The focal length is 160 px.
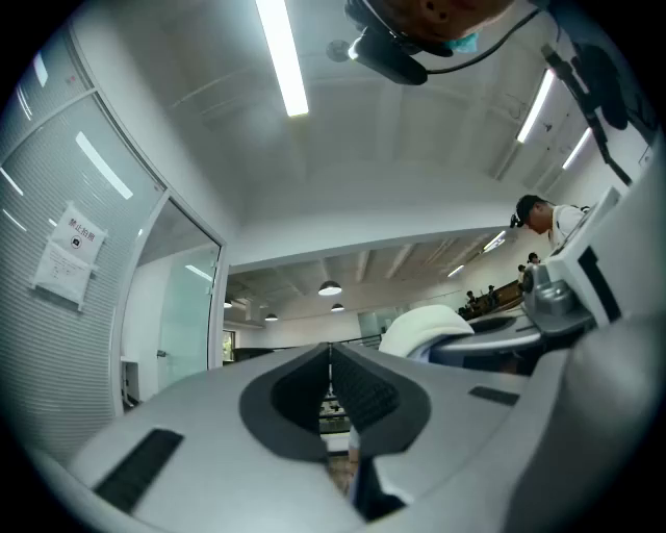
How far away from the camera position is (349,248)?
179.5 cm

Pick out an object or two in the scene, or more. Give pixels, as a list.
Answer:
- cream cloth (424, 326)

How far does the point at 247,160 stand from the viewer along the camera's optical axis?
191.0 cm

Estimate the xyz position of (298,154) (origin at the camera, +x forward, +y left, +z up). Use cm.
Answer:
(201.5, 52.3, 164.1)

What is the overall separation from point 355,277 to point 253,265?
4695 millimetres

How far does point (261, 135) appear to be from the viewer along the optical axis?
165.5cm

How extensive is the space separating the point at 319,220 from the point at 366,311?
15.762ft

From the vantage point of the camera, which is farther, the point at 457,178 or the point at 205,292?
the point at 457,178

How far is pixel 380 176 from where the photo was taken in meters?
2.21

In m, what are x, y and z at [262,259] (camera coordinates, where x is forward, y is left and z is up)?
(1.756, 0.833, 0.065)

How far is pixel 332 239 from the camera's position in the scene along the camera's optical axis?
70.70 inches

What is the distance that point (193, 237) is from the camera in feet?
4.09

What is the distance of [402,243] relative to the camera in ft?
6.01

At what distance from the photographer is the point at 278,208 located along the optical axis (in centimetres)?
211.5

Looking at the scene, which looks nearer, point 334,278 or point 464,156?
point 464,156

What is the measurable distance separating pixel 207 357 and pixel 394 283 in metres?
6.28

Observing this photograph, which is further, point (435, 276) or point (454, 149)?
point (435, 276)

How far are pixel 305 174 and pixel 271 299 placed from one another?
5.03m
